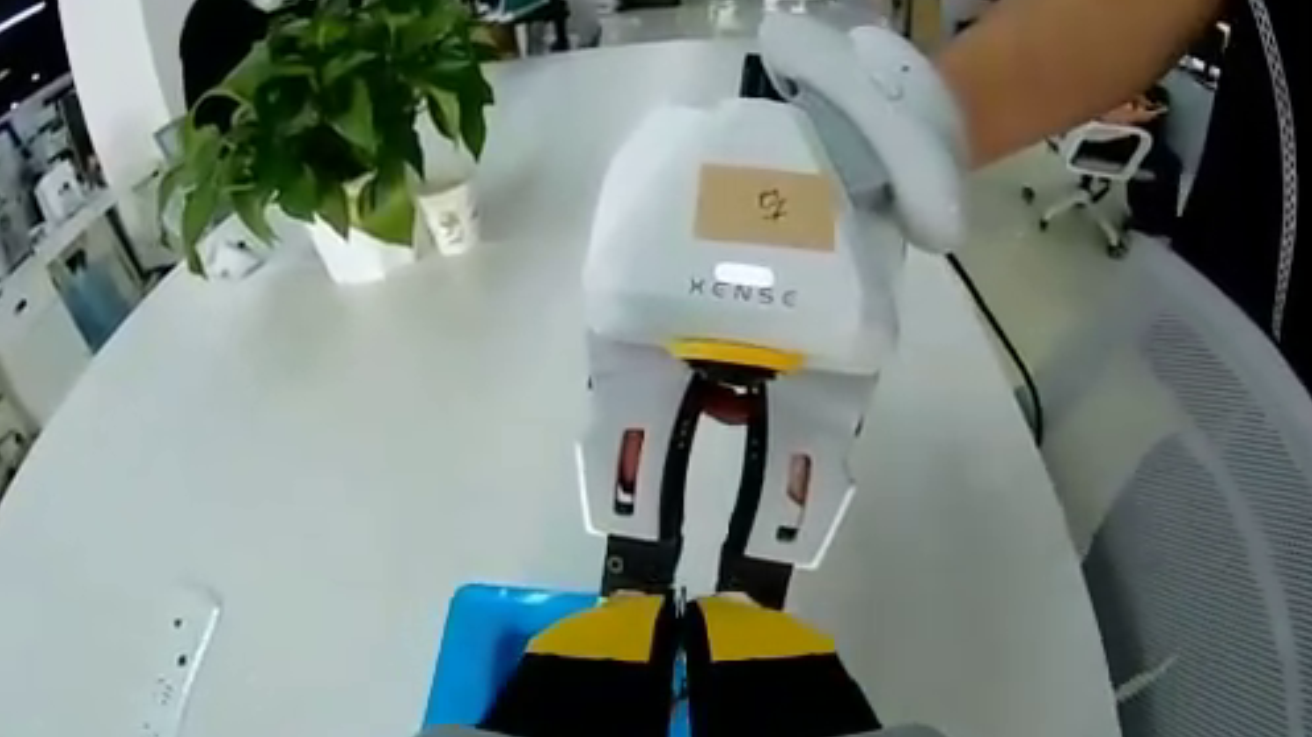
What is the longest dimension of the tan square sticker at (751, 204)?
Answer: about 2.6 cm
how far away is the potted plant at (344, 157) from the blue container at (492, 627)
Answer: about 42.9 cm
